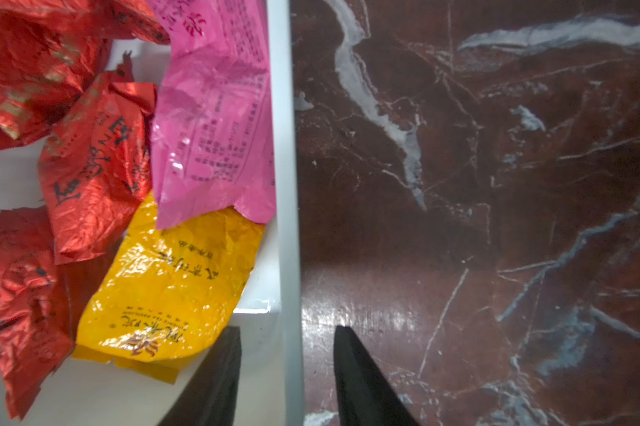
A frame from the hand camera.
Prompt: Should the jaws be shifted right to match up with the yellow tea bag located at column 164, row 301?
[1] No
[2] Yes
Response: 1

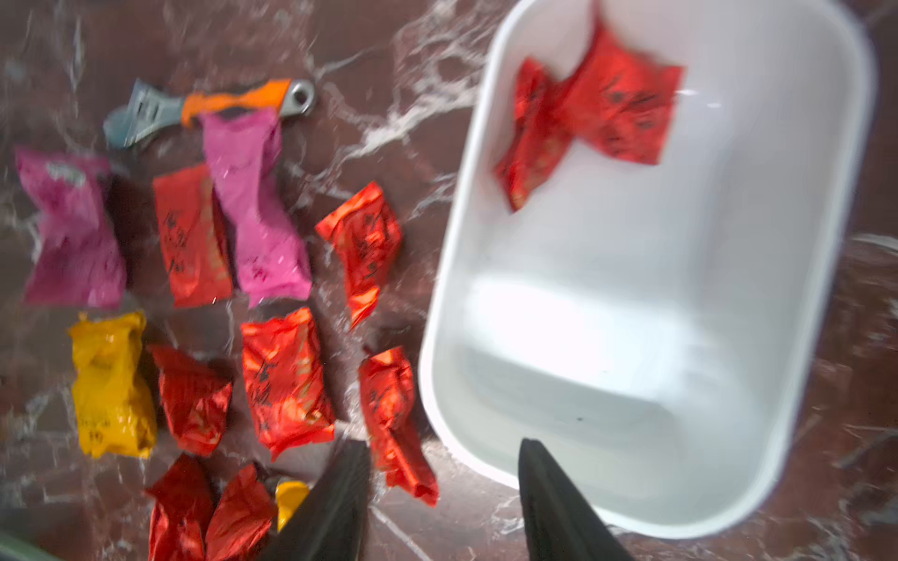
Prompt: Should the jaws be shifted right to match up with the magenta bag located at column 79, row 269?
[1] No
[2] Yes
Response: 1

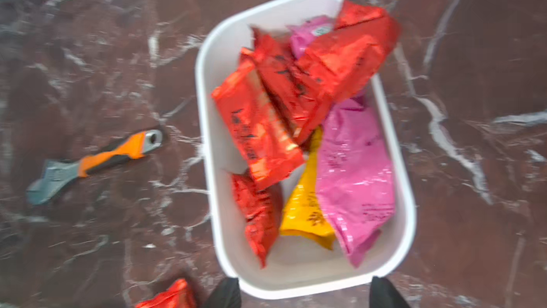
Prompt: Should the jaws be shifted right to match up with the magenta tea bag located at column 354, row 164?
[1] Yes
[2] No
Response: 1

